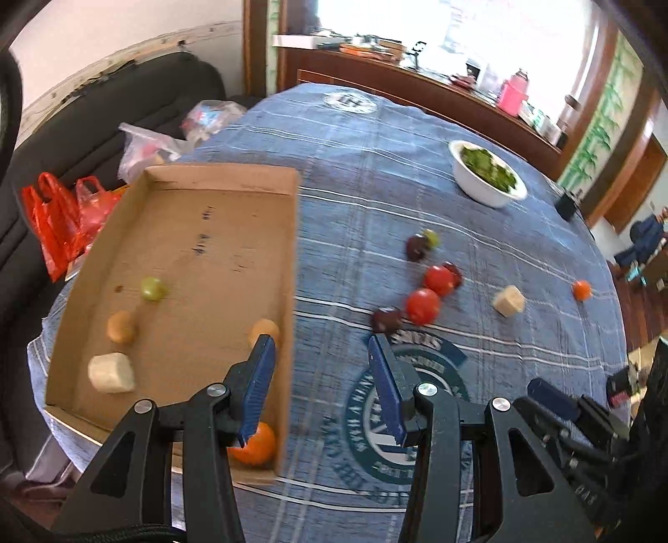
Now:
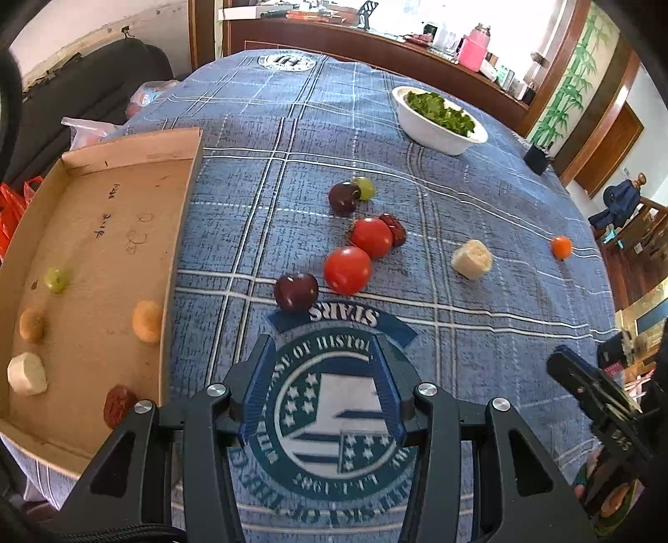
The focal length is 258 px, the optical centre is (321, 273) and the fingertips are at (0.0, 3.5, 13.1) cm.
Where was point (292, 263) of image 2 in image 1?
[380, 298]
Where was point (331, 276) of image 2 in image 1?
[411, 311]
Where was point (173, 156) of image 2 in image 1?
[269, 190]
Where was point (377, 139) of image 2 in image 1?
[437, 193]
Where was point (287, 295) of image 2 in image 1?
[380, 323]
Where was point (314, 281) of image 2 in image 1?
[400, 314]
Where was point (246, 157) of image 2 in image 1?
[332, 200]
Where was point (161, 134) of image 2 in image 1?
[257, 168]
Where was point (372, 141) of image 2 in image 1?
[434, 195]
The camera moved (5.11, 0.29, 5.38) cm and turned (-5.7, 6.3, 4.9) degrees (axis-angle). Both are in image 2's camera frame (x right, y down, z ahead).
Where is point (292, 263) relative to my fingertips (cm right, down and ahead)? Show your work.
Match in image 1: (380, 298)
Lens distortion: small
Without the rotation = (380, 298) rotated by (5.7, -6.3, -4.9) degrees = (351, 268)
Disparity in x = 351 − 292 = 59 px
Pixels from centre = 351 − 321 = 30 px
Depth = (focal length × move right − pixels from centre × move ahead) ÷ disparity = (258 × 5.11 − 30 × 5.38) ÷ 59 = (1318.38 − 161.4) ÷ 59 = 1156.98 ÷ 59 = 19.6 cm
Right of the camera = (x − centre x) × depth ÷ focal length = (292 − 321) × 19.6 ÷ 258 = -2.2 cm
Down from the camera = (y − centre y) × depth ÷ focal length = (263 − 273) × 19.6 ÷ 258 = -0.8 cm
Offset = (right, down, depth) − fingertips = (-2.2, -0.8, 19.6) − (0.0, 3.5, 13.1) = (-2.2, -4.3, 6.5) cm
Is that point where the fingertips would close? no
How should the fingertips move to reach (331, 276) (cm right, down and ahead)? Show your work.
Match in image 1: (411, 311)
Lens distortion: too large to triangulate
Estimated depth ≈ 17.2 cm
Right of the camera = (x − centre x) × depth ÷ focal length = (331 − 321) × 17.2 ÷ 258 = 0.7 cm
Down from the camera = (y − centre y) × depth ÷ focal length = (276 − 273) × 17.2 ÷ 258 = 0.2 cm
Offset = (right, down, depth) − fingertips = (0.7, 0.2, 17.2) − (0.0, 3.5, 13.1) = (0.7, -3.3, 4.1) cm
Is that point where the fingertips would close? no
